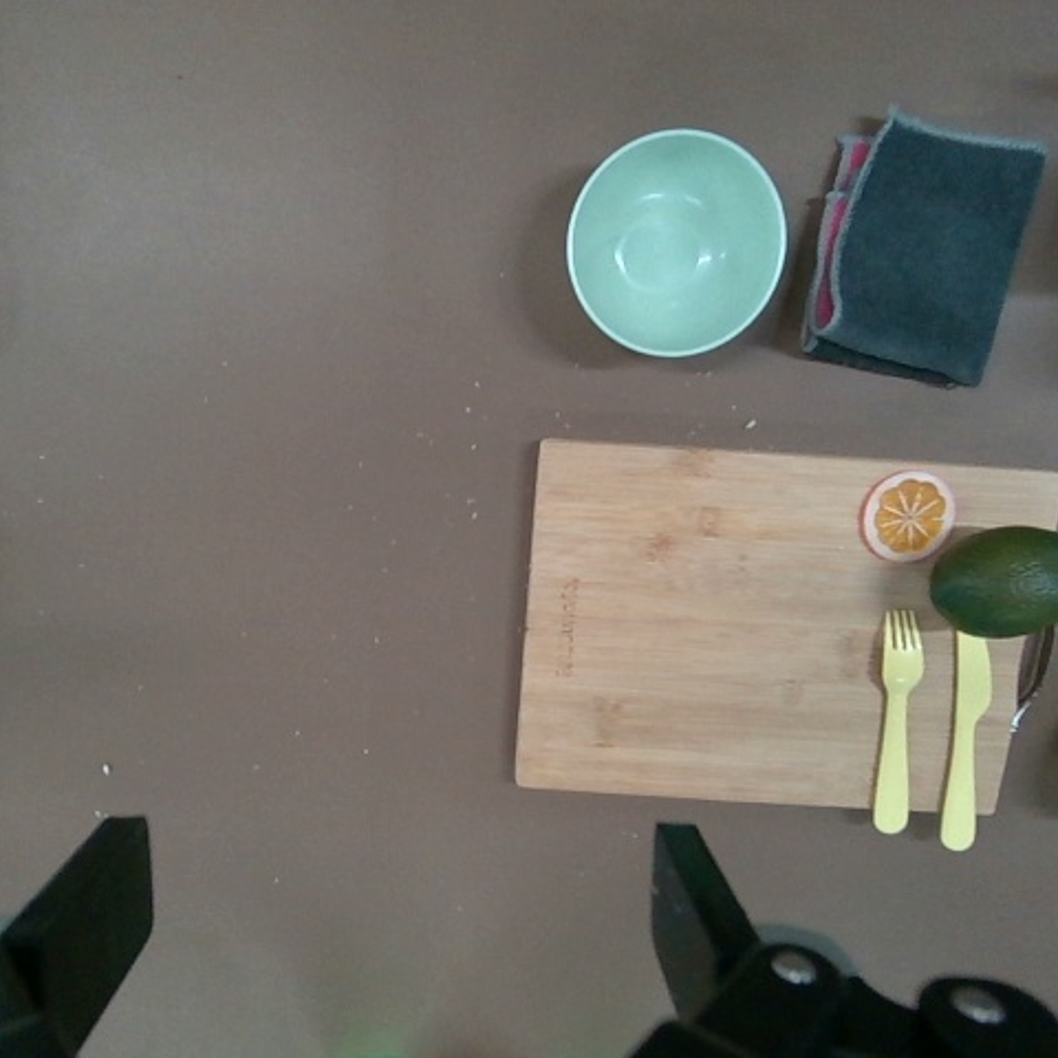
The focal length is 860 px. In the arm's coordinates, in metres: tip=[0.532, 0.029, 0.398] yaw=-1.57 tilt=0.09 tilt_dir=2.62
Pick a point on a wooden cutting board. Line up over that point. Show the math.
Wooden cutting board: at (774, 620)
Going straight down, the gripper lands at: (470, 505)
Error right in the image ≈ 0.197 m
Error up in the image ≈ -0.074 m
Image right, in the arm's axes = (cos(yaw), sin(yaw)) = (cos(-1.57), sin(-1.57)) = (0.001, -1.000)
Image up, in the arm's axes = (-sin(yaw), cos(yaw)) = (1.000, 0.001)
Move = error right · image right + error up · image up = 0.197 · (0.001, -1.000) + (-0.074) · (1.000, 0.001) = (-0.074, -0.197) m
Target = tip + move = (0.532, 0.029) + (-0.074, -0.197) = (0.458, -0.168) m
Length of the move = √((-0.074)² + (-0.197)²) = 0.210 m
Lined up to begin with (within 0.02 m)? 0.210 ≥ 0.02, so no
